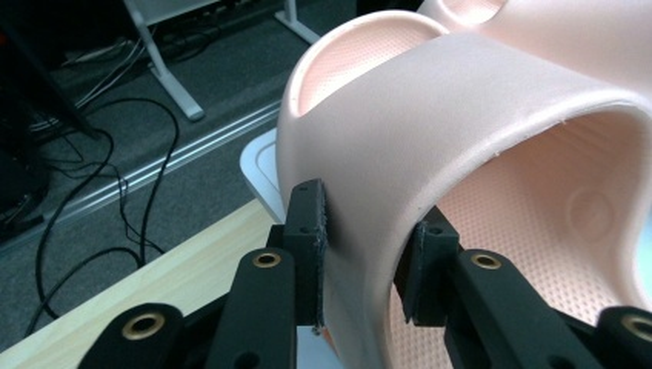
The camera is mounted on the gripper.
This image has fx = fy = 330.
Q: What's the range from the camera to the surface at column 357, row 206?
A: approx. 3.6 in
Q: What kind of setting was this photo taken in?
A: It is an indoor space with a dark grey floor and a light wooden tabletop.
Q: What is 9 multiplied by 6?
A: 9 multiplied by 6 is 54.
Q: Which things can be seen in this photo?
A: There are black gripper fingers, pale pink footwear, a light wooden tabletop, black cables and white furniture legs.
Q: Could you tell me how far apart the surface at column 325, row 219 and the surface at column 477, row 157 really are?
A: approx. 1.8 in
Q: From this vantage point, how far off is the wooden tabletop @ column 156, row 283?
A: approx. 14.1 in
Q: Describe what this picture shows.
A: A black two-fingered gripper is holding the edge of a pale pink foam-like shoe or sandal above a light wooden surface, with cables on the floor behind.
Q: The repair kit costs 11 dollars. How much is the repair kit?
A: 11 dollars
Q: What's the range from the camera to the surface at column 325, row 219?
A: approx. 3.9 in
